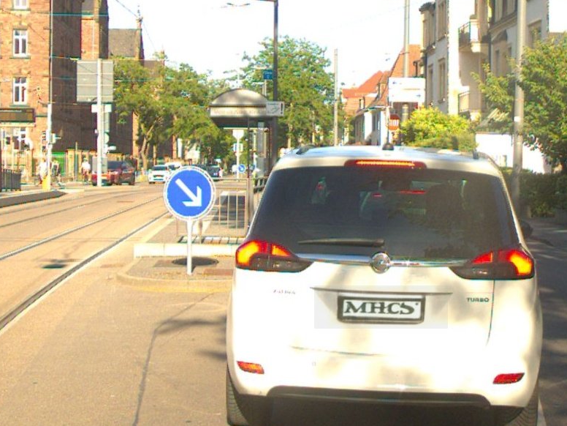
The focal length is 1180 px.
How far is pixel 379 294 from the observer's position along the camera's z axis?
20.7ft

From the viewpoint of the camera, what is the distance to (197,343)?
10.3m

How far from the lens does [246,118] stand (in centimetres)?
3281

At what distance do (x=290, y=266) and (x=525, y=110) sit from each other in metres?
29.3

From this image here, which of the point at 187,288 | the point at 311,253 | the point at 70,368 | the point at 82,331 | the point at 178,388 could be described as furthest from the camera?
the point at 187,288

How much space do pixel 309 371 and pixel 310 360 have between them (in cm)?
6

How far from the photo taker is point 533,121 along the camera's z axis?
34.8 m

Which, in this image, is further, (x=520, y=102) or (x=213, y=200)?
(x=520, y=102)

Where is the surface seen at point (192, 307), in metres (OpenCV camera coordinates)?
(-0.96, 0.96, 12.68)

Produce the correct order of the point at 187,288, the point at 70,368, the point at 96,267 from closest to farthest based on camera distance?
the point at 70,368
the point at 187,288
the point at 96,267

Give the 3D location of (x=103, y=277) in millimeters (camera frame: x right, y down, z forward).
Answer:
(-2395, 812, 15883)

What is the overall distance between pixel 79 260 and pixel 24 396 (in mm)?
11157

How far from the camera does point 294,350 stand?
630 centimetres

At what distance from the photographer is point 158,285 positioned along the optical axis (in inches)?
576

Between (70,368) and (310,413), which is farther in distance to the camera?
(70,368)

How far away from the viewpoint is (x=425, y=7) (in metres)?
74.7

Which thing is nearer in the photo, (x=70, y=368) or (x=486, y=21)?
(x=70, y=368)

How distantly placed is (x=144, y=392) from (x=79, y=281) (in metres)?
7.78

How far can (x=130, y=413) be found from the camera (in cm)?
738

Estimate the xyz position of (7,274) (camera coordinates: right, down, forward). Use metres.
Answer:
(-3.86, 0.81, 16.73)

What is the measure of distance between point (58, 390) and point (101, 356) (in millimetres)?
1394

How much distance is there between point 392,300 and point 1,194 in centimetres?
3989

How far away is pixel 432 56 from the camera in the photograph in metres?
72.2
